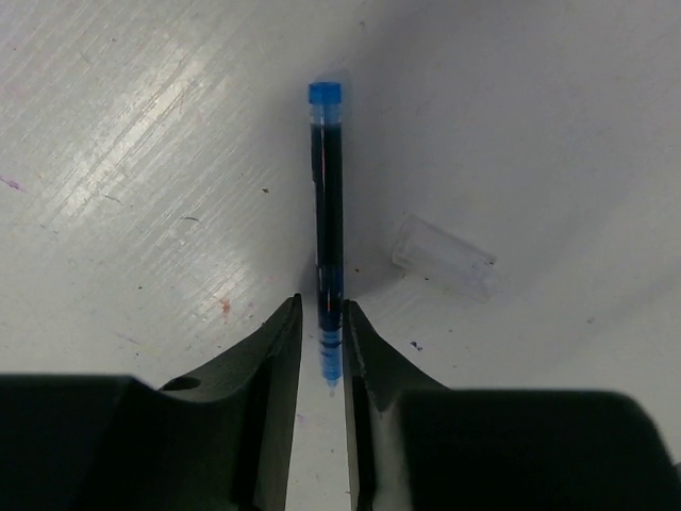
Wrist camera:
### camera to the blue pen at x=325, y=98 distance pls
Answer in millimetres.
118 millimetres.

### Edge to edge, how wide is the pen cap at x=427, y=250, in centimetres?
1.8 centimetres.

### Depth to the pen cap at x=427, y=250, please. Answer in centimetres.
15.0 centimetres.

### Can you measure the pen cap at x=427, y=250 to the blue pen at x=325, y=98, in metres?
0.064 metres.

